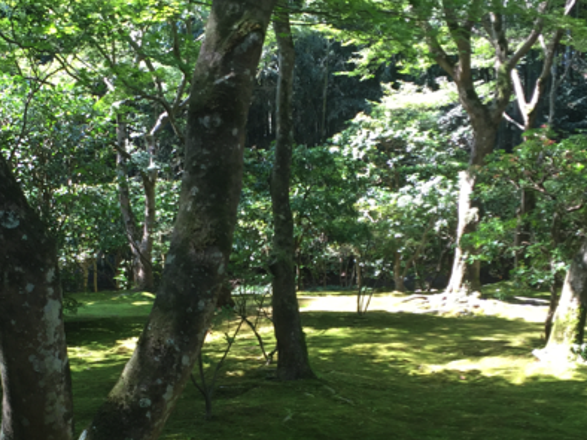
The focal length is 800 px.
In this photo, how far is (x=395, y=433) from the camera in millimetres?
7867

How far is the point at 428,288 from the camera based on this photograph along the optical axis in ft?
73.0

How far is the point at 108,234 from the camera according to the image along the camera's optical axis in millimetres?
14159

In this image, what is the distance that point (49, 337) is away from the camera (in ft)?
7.25

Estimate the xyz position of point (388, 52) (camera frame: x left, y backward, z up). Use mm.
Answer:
(-1367, -12333, 2428)

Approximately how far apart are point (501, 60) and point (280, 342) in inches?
328

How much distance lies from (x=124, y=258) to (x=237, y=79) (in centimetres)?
2185

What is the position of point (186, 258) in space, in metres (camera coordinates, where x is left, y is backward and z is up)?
(0.33, -2.47, -0.12)

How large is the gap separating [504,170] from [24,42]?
7446 mm

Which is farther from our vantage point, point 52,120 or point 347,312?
point 347,312

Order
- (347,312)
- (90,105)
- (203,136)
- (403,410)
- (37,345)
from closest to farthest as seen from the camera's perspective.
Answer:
(37,345), (203,136), (403,410), (90,105), (347,312)

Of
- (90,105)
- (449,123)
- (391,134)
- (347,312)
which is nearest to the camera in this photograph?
(90,105)

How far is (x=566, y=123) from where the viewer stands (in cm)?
2658

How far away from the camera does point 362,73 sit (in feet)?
54.4

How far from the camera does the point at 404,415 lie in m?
8.72

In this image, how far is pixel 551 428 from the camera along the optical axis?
8.14 meters

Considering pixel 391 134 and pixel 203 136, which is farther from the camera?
pixel 391 134

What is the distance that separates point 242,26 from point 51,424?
1388 mm

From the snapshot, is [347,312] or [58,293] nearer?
[58,293]

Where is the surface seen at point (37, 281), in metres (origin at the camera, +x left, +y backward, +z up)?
(0.72, -2.19, -0.17)

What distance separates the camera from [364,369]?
37.8 feet

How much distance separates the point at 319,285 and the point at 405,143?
579cm

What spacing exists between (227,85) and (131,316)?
13.8 meters
